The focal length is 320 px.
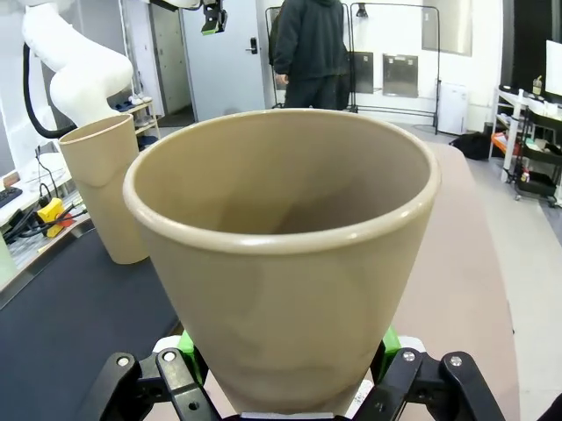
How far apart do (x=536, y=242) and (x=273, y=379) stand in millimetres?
2167

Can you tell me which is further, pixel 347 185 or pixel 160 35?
pixel 160 35

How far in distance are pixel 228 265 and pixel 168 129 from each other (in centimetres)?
449.0

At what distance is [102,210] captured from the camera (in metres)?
0.293

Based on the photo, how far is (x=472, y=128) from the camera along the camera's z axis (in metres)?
3.277

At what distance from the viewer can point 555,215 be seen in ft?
5.768

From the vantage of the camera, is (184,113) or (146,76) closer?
(146,76)

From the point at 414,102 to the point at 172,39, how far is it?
3.726m

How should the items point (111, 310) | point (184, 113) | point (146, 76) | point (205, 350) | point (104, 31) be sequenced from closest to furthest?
point (205, 350) < point (111, 310) < point (104, 31) < point (146, 76) < point (184, 113)

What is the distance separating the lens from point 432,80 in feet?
10.412

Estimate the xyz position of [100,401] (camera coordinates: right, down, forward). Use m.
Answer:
(-0.054, 0.053, 0.073)

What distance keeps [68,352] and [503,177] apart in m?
2.871

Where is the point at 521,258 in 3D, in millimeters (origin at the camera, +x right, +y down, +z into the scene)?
(1372, 201, 1462)

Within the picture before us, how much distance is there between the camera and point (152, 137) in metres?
3.267

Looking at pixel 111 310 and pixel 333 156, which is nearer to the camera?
pixel 333 156

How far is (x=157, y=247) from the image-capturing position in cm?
6.5

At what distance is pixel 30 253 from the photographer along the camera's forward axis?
0.630 m

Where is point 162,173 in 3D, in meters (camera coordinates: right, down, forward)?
(-0.037, -0.015, 0.093)

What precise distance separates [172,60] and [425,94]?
3779 millimetres

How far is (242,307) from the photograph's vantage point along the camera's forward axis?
66 mm

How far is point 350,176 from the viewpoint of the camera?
110mm

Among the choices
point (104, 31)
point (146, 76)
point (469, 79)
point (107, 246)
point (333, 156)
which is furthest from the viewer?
point (146, 76)

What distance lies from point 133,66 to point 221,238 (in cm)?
378.8
